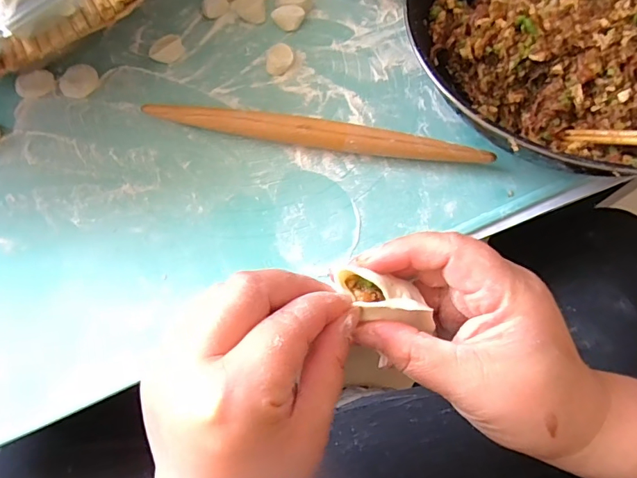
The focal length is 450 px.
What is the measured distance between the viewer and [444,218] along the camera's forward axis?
1.346ft

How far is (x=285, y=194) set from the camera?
42.0cm

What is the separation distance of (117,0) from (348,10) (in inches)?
9.55

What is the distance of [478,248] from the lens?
0.616ft

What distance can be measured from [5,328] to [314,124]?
316 millimetres

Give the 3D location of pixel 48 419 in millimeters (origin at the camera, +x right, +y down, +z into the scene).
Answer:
(-214, 144, 361)

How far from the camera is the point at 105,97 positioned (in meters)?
0.458

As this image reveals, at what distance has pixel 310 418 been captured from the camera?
17.7cm

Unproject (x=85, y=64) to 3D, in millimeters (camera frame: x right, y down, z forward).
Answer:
(-241, -180, 469)

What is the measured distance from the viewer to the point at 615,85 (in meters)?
0.376

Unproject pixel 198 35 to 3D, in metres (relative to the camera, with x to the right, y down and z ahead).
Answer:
(-0.128, -0.216, 0.484)

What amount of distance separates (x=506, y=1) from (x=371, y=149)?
183mm

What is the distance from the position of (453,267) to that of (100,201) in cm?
35.0

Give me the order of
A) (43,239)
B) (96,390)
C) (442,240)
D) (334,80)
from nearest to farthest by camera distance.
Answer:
1. (442,240)
2. (96,390)
3. (43,239)
4. (334,80)

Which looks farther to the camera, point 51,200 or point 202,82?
point 202,82

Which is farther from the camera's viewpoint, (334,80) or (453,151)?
(334,80)

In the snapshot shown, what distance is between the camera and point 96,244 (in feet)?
1.329

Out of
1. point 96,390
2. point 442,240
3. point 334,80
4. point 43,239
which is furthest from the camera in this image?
point 334,80

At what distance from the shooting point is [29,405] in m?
0.360

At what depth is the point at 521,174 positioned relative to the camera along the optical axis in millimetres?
418

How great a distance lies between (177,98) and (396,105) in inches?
8.60

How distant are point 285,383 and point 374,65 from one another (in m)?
0.389

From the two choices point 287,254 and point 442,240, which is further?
point 287,254
